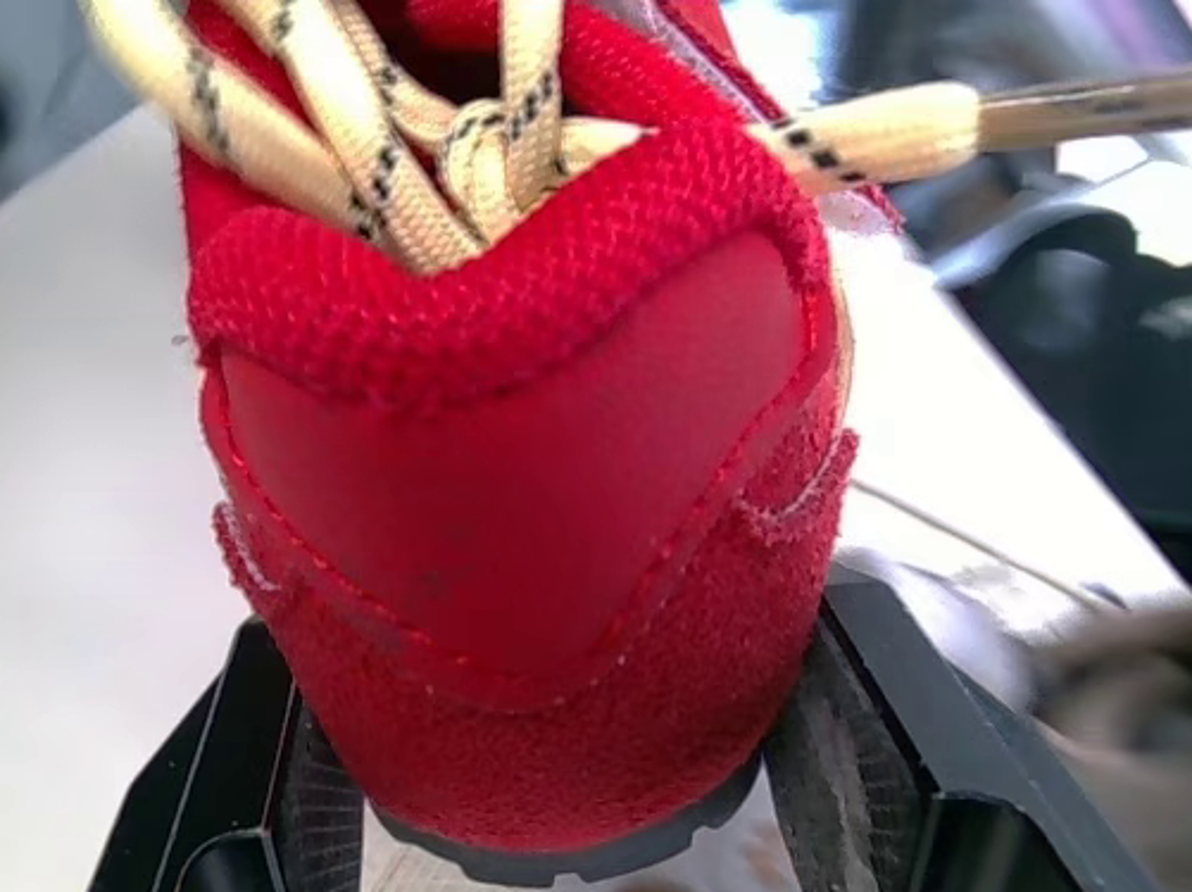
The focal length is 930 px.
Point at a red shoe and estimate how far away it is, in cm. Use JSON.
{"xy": [536, 476], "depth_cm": 5.5}
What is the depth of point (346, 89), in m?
0.060
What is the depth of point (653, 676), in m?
0.065
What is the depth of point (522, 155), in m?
0.061
